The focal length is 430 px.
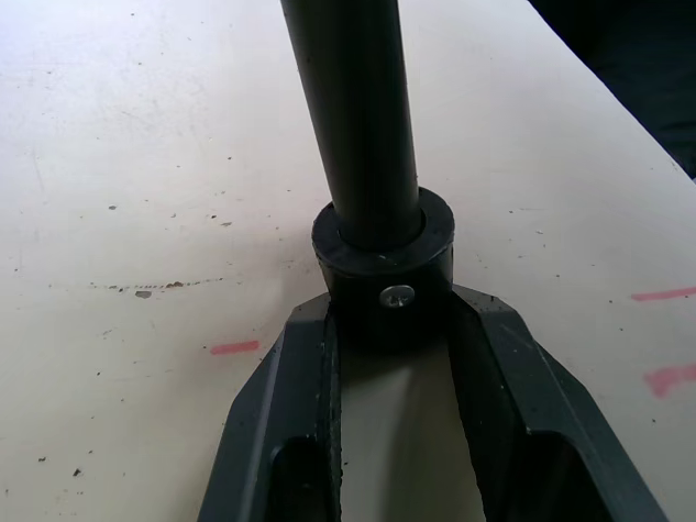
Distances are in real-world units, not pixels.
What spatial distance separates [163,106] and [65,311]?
0.096 metres

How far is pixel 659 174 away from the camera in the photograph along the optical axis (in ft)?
0.432

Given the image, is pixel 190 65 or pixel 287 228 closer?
pixel 287 228

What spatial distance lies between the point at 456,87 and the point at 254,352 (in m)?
0.129

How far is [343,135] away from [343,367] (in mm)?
54

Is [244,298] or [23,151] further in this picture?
[23,151]

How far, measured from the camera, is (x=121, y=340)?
0.351 ft

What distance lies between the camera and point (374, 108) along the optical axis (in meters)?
0.063

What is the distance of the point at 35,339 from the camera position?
10.9 centimetres

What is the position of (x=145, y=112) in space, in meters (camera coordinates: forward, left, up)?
(0.170, 0.081, 0.059)

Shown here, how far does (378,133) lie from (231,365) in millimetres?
65

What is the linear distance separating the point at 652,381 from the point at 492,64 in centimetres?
13.8

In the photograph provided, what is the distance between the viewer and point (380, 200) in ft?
0.238

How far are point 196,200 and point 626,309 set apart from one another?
125 mm

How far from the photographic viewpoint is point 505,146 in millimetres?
145

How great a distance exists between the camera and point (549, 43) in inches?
7.25

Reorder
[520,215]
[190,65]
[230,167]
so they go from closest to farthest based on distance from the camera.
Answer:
[520,215] < [230,167] < [190,65]

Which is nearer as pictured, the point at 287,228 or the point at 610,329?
the point at 610,329

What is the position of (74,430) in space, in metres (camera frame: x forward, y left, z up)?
(0.093, 0.060, -0.037)

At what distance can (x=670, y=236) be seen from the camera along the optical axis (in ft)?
0.383

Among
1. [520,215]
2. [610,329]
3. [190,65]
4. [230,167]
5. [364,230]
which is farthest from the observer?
[190,65]

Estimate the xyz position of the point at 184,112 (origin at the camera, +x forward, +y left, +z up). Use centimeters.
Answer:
(16.8, 6.5, 5.8)

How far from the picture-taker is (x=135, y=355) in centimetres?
10.4
